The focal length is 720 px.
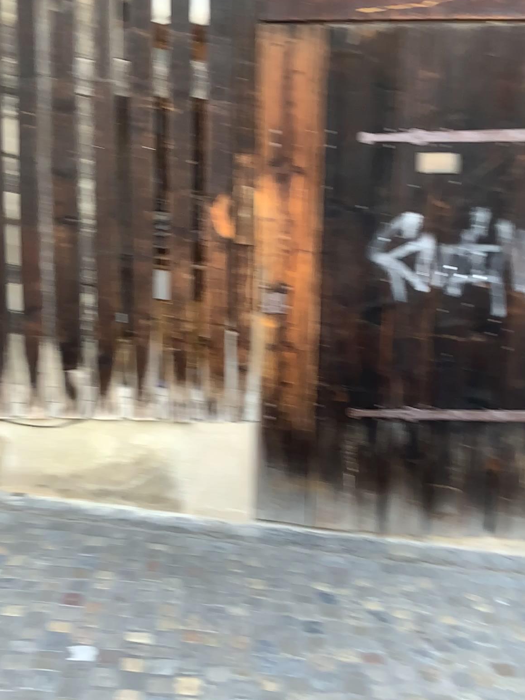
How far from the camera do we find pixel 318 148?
352 centimetres

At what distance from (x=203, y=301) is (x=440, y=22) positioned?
176 centimetres

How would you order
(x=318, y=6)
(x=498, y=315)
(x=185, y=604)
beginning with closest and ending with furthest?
(x=185, y=604) < (x=318, y=6) < (x=498, y=315)

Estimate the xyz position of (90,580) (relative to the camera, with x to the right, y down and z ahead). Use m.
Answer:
(-0.73, 0.98, 3.12)

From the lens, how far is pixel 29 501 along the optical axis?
379 cm

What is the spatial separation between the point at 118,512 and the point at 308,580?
3.52 feet

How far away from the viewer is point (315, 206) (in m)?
3.57

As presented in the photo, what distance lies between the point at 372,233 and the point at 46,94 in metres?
1.75

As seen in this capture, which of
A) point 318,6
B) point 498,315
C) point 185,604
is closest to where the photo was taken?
point 185,604

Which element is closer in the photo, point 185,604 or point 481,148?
point 185,604

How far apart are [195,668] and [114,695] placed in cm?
32

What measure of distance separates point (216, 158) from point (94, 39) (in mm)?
823

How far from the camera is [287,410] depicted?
3.76 metres

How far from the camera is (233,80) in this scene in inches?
137

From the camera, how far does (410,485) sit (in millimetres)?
3814

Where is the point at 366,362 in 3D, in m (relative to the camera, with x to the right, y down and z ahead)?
(0.53, 0.06, 3.71)

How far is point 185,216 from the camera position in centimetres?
360

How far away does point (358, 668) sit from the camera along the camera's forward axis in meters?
2.73

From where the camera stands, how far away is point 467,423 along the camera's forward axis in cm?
375

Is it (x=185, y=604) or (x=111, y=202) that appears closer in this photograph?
(x=185, y=604)

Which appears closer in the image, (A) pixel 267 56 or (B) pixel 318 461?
(A) pixel 267 56

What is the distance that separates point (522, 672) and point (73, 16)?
138 inches

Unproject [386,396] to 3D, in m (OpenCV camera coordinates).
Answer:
(0.64, 0.24, 3.74)
